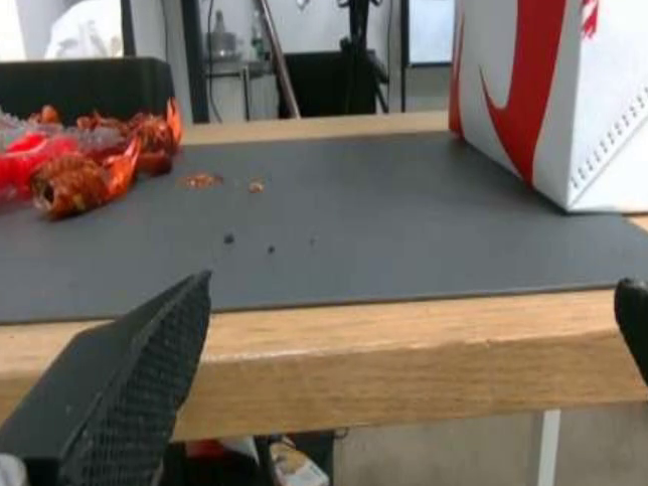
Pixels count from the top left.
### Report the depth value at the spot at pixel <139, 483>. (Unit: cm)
Around 8.7 cm

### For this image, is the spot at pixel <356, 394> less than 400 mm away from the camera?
Yes

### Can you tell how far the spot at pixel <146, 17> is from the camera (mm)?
Around 1081 mm

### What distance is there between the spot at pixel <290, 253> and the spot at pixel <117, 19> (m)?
Around 0.635 m

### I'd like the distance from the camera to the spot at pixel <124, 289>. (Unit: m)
Around 0.210 m

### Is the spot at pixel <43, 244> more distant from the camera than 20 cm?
Yes

